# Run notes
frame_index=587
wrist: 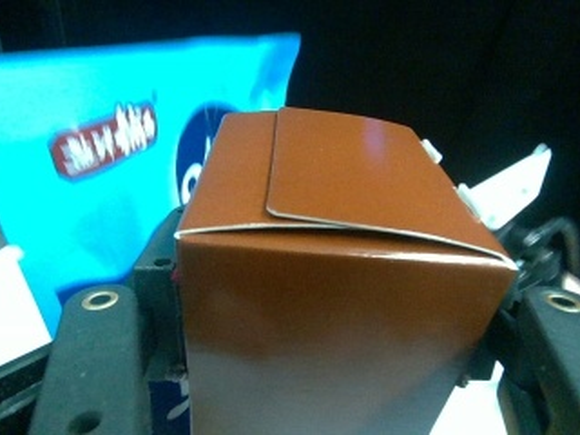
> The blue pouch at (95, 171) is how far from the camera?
10.0 cm
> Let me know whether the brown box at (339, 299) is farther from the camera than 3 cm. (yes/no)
Yes
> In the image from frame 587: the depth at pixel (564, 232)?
27.8 cm
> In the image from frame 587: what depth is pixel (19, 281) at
39.1 cm
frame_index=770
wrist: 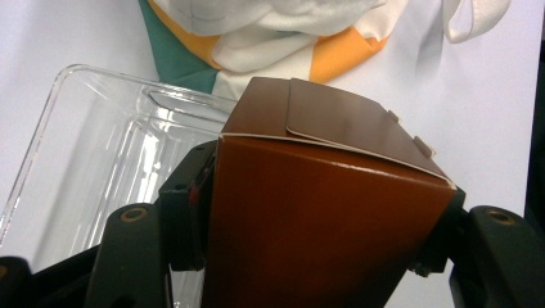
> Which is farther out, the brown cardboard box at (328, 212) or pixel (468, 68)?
Pixel (468, 68)
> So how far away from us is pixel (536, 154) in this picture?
22.9 cm
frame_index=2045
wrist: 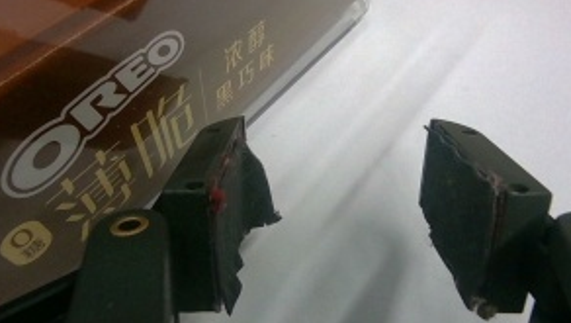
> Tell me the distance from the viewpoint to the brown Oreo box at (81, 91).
7.4 cm
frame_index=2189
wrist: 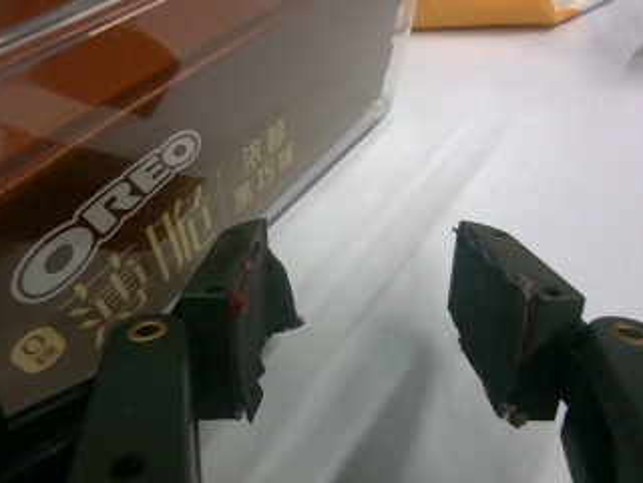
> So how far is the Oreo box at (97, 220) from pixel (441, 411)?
8.8 cm
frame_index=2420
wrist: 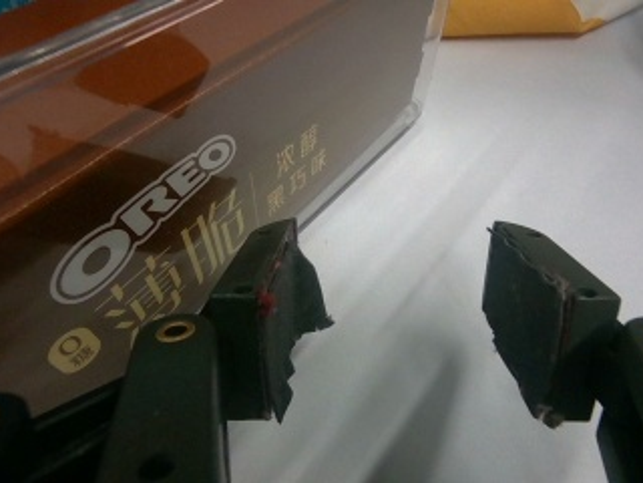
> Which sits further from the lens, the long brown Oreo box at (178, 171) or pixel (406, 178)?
Pixel (406, 178)
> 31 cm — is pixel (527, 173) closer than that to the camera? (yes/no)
Yes
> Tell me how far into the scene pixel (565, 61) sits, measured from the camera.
19.6 cm
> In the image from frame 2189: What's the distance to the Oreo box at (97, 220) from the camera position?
7.6 cm
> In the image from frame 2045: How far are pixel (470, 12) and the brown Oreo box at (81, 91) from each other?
15.6 cm
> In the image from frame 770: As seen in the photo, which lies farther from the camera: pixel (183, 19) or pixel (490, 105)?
Pixel (490, 105)
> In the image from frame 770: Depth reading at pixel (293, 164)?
6.6 cm
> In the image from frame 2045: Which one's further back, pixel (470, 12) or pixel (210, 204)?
Pixel (470, 12)
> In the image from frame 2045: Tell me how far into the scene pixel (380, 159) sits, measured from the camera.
13.1 cm
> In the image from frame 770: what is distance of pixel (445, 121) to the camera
22.8 cm
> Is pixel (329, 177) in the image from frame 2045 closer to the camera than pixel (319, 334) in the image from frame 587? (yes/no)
No
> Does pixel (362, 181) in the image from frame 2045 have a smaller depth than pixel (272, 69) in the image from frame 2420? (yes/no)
No
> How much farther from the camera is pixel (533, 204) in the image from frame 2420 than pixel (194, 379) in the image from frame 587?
6.6 cm
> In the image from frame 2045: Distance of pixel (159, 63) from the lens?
8.6 cm
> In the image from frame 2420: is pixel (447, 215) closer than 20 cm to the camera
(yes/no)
Yes
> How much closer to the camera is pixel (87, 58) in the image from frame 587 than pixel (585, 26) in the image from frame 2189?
12.4 cm
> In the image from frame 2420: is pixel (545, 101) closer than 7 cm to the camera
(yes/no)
No
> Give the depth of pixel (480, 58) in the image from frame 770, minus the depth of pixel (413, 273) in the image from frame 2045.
12.6 cm
